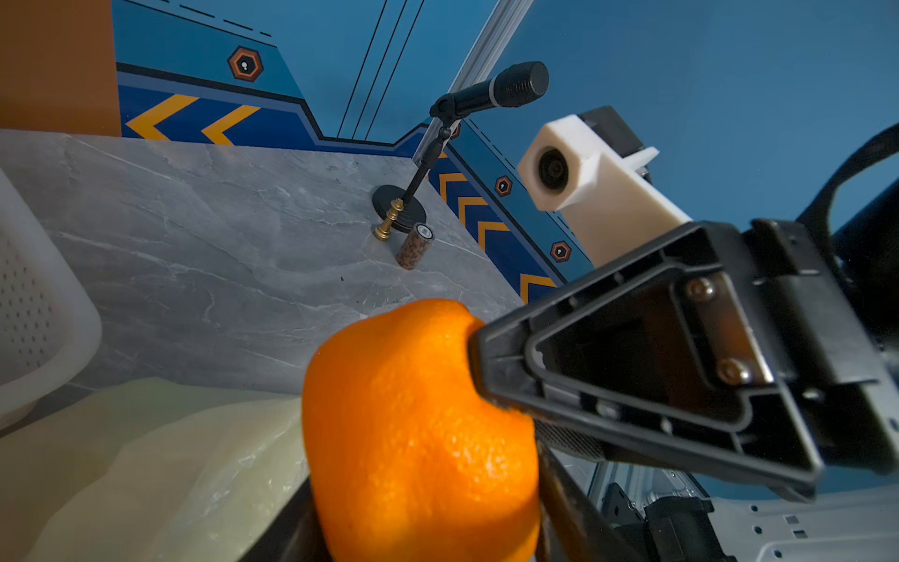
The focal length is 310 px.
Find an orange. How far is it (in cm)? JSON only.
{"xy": [423, 461], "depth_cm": 6.5}
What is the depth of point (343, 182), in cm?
59.4
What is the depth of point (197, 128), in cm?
46.6
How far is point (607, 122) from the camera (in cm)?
15.3
